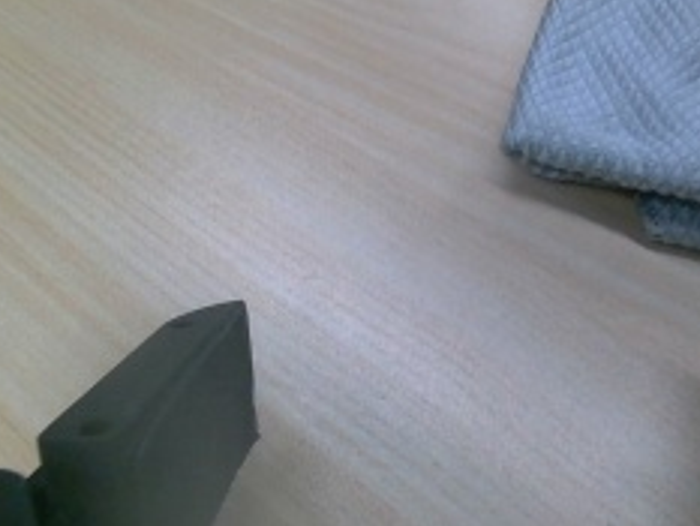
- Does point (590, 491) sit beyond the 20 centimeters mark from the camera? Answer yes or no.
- No.
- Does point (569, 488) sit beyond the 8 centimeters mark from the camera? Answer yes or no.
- Yes.
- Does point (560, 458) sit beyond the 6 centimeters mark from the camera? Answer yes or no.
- Yes.
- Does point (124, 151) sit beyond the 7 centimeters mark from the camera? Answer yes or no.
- Yes.
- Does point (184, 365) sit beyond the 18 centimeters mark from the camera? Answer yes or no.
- No.
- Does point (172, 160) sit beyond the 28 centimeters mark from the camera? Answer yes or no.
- No.
